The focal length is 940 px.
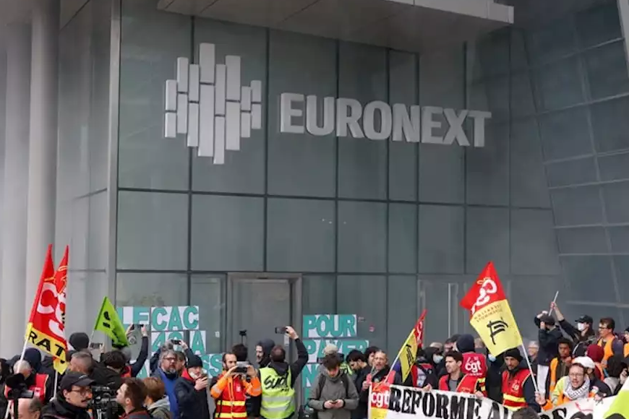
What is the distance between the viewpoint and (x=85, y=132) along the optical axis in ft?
63.2

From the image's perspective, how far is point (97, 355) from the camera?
57.6 feet

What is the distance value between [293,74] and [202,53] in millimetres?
2001

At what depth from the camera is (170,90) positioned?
58.7 ft

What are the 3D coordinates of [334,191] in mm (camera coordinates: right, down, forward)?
(407, -363, 19484)

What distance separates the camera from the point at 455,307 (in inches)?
818

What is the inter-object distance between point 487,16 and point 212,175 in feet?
19.9

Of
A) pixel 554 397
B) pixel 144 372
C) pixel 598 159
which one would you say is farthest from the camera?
pixel 598 159

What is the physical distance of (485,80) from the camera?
70.4 ft

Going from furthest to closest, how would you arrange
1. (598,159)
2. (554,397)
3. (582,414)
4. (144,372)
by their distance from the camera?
(598,159)
(144,372)
(554,397)
(582,414)

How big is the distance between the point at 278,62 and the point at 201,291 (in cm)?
486

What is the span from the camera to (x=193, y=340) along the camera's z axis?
17700 mm

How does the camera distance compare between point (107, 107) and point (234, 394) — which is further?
point (107, 107)

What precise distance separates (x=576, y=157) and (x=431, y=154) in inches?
129

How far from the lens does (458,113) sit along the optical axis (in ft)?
68.8

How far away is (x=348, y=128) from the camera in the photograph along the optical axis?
19711 millimetres

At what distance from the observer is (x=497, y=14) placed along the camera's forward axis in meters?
18.3

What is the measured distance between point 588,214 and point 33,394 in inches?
630

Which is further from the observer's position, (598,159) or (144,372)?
(598,159)

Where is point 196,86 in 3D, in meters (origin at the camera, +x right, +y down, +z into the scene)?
(-2.28, -2.38, 18.17)

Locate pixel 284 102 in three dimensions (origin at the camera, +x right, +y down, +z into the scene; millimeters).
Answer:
(-605, -2154, 18992)

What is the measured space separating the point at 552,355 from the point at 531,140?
8891 mm

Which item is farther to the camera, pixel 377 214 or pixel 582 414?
pixel 377 214
